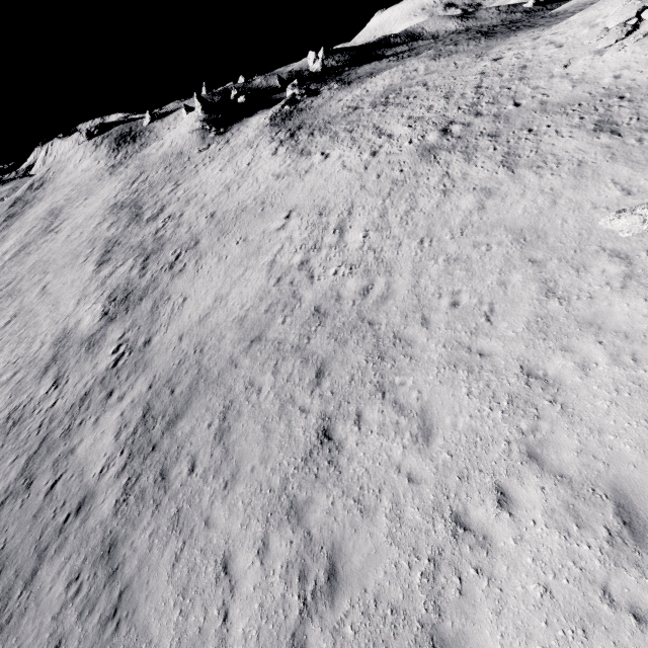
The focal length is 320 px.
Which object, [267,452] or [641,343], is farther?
[267,452]

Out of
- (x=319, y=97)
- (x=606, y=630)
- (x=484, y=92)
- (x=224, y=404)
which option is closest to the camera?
(x=606, y=630)

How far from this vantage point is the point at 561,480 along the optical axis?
265 inches

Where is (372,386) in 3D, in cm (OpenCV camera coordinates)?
(156, 201, 1048)

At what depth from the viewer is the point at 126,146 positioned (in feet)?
215

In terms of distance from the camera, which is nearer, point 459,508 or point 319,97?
point 459,508

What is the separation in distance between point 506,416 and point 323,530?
536cm

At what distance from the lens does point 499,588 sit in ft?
19.9

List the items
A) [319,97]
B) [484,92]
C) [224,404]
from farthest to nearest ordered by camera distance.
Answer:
1. [319,97]
2. [484,92]
3. [224,404]

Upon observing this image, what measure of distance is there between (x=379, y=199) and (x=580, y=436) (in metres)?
14.7

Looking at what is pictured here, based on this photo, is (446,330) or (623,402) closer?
(623,402)

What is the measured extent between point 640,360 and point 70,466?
60.5 ft

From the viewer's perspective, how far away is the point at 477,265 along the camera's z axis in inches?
472

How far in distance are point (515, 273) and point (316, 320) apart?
7514mm

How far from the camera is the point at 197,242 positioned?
23109 millimetres

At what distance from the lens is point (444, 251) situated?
1327 cm

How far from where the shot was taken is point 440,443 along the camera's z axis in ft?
27.4

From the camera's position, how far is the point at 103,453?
12406 mm

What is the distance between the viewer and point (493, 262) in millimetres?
11750

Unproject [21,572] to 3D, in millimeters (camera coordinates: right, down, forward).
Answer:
(-9153, 7528, 9812)

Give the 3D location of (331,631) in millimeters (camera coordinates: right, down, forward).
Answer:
(154, 6224, 6562)

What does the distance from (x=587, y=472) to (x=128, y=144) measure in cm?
8463

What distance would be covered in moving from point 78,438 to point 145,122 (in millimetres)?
81205
